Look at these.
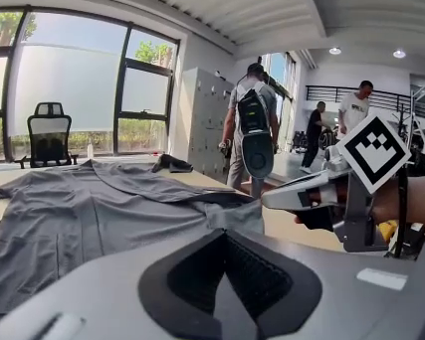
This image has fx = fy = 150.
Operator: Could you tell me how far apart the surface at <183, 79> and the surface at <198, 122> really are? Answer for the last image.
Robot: 0.79 meters
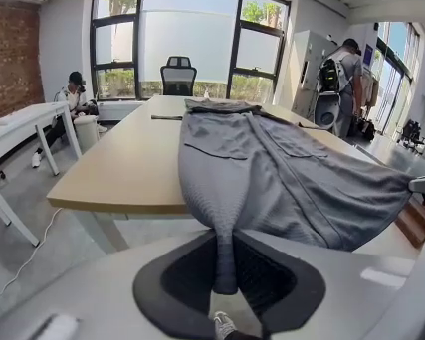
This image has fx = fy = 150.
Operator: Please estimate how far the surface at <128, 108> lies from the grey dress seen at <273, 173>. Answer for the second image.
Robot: 2.78 meters
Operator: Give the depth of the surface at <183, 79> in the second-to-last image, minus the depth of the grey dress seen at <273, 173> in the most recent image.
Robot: 1.90 meters
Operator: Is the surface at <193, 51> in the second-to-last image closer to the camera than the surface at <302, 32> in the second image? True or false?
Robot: false
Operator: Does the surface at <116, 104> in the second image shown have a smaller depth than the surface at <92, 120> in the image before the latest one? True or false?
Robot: false
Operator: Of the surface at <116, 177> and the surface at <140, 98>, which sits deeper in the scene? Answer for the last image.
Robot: the surface at <140, 98>
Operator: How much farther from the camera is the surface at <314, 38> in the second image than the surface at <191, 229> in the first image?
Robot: 1.09 meters
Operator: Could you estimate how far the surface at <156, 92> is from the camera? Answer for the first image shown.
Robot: 2.35 meters
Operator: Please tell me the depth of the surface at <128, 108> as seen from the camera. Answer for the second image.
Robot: 2.29 meters
